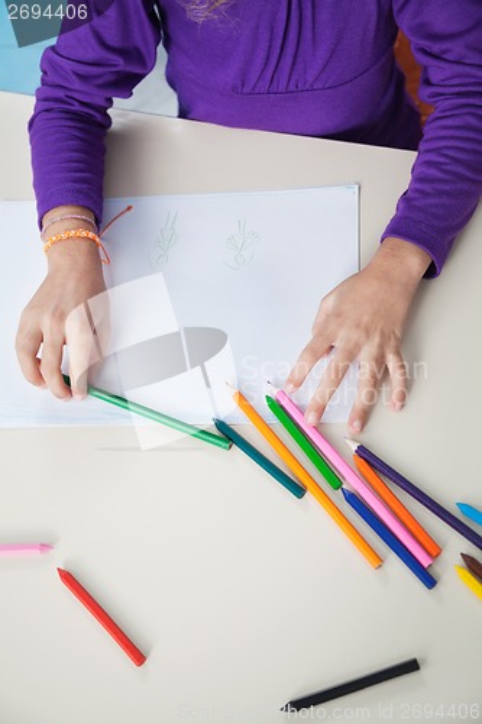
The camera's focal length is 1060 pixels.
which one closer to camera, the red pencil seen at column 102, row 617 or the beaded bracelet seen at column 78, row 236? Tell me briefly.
Closer: the red pencil
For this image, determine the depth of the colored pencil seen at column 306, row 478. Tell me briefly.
About 777 mm from the camera.
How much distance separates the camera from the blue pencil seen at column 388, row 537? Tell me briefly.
I'd say 751 mm.
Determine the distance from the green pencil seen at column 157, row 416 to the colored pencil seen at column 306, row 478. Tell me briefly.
It comes to 124 mm.
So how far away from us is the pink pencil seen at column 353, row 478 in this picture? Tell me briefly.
I'd say 774 mm.
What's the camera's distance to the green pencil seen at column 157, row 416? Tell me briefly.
About 808 mm from the camera.
